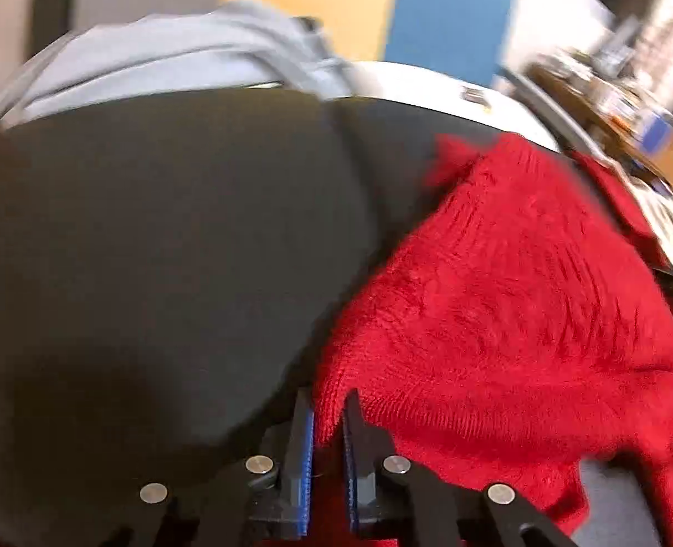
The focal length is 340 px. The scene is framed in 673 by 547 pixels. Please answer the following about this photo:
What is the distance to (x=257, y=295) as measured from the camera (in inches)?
6.25

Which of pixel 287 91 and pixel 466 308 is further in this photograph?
pixel 287 91

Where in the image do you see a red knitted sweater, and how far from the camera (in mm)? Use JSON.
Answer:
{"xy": [499, 308], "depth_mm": 156}

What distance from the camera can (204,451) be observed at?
0.366ft

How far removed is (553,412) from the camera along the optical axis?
0.410ft

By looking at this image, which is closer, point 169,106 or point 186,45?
point 169,106

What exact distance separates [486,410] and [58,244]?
23.7 centimetres

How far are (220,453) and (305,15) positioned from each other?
78.7cm

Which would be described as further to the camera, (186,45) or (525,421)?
(186,45)

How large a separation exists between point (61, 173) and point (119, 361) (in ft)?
0.542

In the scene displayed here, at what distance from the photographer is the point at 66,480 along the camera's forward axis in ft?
0.281

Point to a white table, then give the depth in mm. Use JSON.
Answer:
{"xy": [416, 81], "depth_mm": 581}

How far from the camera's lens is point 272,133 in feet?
0.793

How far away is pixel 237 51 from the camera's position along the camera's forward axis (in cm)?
43.9

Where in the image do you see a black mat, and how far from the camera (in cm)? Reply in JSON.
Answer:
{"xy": [139, 253], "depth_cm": 15.8}

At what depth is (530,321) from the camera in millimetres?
156

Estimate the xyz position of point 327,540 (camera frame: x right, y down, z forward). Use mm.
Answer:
(-2, 90, 89)

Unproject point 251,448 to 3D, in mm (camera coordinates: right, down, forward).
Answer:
(-33, 67, 117)

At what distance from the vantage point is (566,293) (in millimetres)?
174

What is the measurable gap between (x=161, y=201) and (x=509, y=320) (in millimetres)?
203

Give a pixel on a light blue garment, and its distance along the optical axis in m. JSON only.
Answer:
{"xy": [139, 65], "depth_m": 0.389}
